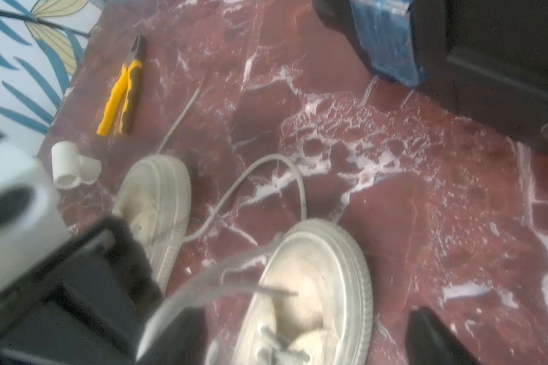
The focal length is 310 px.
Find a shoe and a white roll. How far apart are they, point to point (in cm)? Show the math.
Shoe: pixel (300, 350), depth ~ 23.4 cm
White roll: pixel (73, 170), depth ~ 46.1 cm
Gap in the image plane ~ 35.2 cm
Depth gap = 46.1 - 23.4 = 22.7 cm
Total distance = sqrt(gap in the image plane**2 + depth gap**2) = sqrt(35.2**2 + 22.7**2) = 41.9 cm
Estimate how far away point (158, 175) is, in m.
0.366
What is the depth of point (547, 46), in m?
0.143
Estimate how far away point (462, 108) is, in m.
0.263
